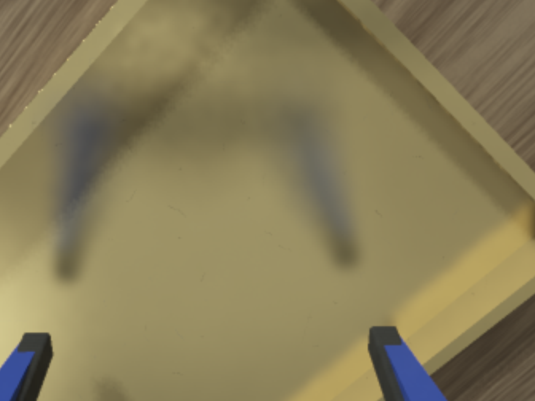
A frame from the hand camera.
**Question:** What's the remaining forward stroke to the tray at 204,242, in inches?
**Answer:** 0.7 inches

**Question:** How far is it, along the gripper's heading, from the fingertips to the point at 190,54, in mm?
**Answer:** 17 millimetres

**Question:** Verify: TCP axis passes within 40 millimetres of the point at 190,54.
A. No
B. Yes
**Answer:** A

